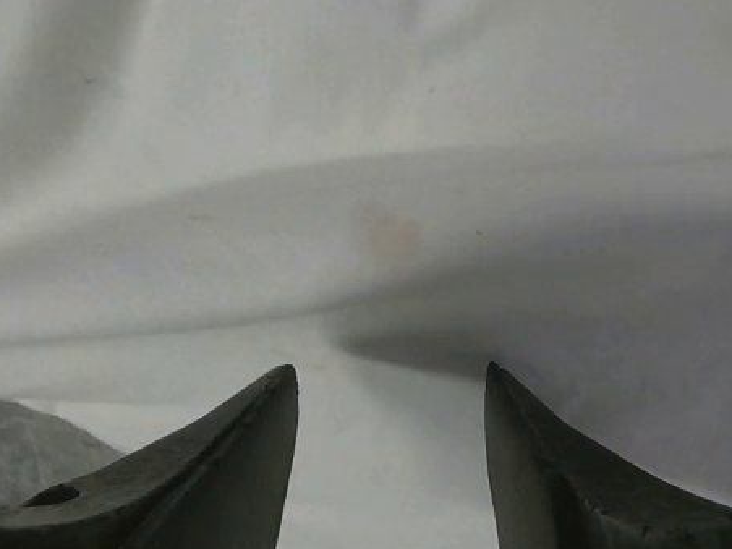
How far apart are the point at (585,234) and the point at (617,371) in real space, point to point (centimeters)? Tell me briefly. -> The direct distance between the point at (585,234) and the point at (617,371) works out to 3.2cm.
How far apart are the point at (569,497) and the point at (109,272) in real space, point to point (centimeters)? Tell me briefly. -> The direct distance between the point at (569,497) and the point at (109,272) works out to 16.2cm.
How far apart are the point at (661,386) and the point at (400,242) in real space, point to point (centimeters)? Tell me briefly. -> The direct distance between the point at (661,386) and the point at (400,242) works out to 6.3cm.
